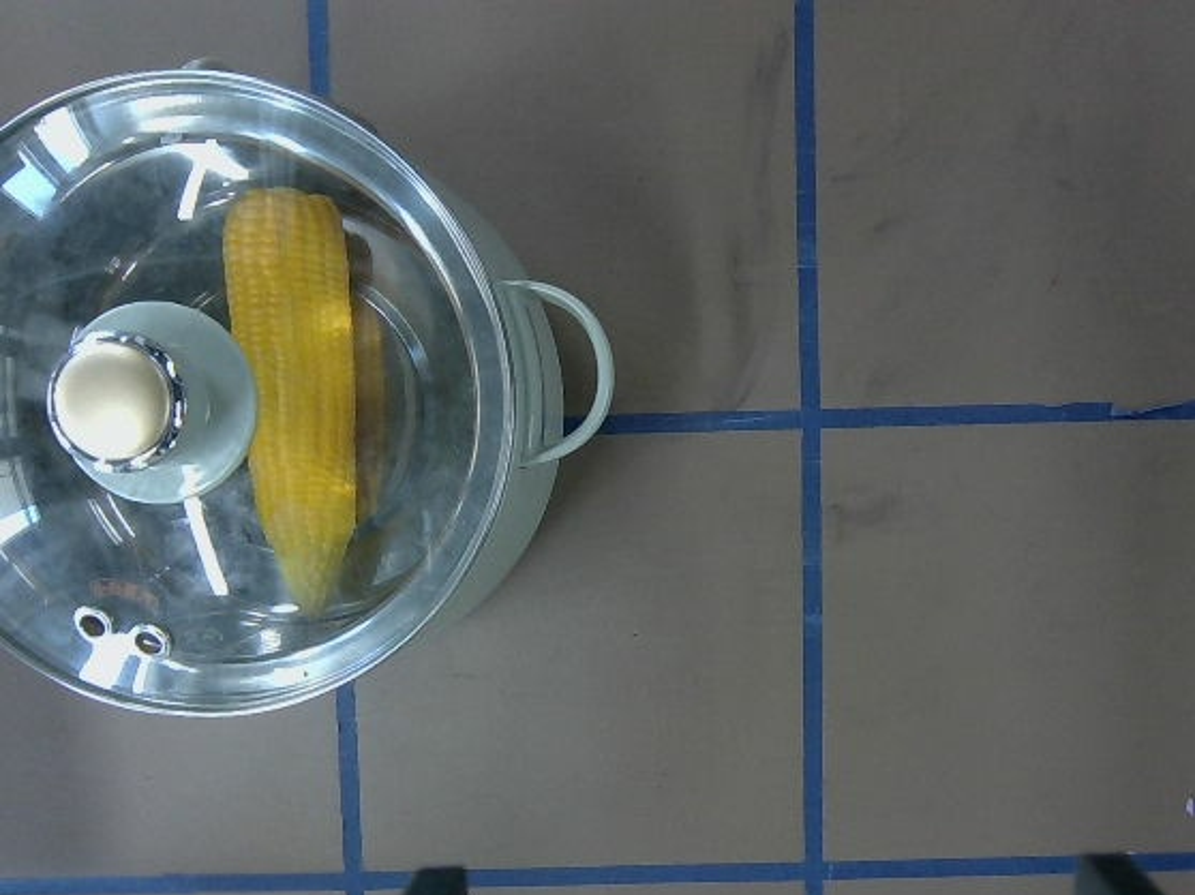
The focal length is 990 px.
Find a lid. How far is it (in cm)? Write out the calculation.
Location: (236, 519)
Edges: (256, 80), (256, 707)
Size in the image = 707 - 80 = 627 px
Physical size: about 23.7 cm
Depth = focal length * physical size / size in the image = 990 * 23.7 / 627 = 37.4 cm
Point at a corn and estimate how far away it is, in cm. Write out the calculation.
Location: (283, 234)
Edges: (279, 190), (318, 614)
Size in the image = sqrt((318 - 279)^2 + (614 - 190)^2) = 426 px
Physical size: about 16.7 cm
Depth = focal length * physical size / size in the image = 990 * 16.7 / 426 = 38.8 cm
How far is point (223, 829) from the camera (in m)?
0.522
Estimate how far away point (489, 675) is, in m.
0.515
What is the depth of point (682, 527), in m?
0.508
